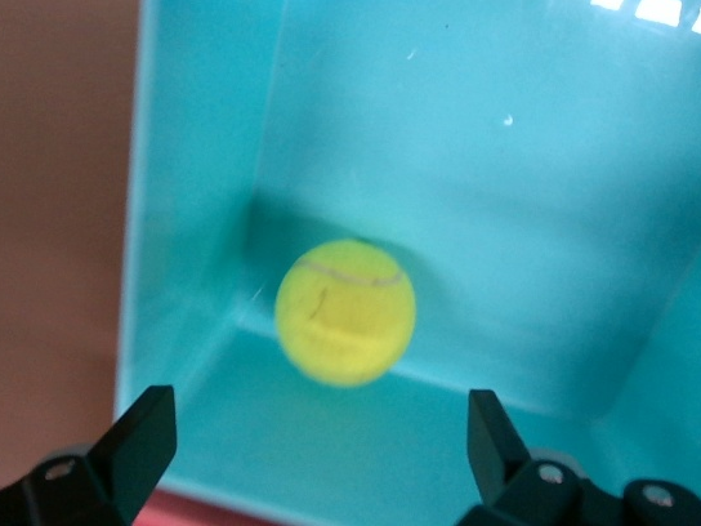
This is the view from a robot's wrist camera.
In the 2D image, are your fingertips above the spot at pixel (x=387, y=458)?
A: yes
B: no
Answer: A
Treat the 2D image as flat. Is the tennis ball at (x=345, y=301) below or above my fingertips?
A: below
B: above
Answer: B
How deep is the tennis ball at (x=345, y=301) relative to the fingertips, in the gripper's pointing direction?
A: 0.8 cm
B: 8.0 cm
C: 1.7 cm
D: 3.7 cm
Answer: B
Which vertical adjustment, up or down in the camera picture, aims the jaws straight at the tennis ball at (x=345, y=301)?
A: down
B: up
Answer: B
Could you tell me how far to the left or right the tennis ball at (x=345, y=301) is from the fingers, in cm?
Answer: Right: 0.5 cm
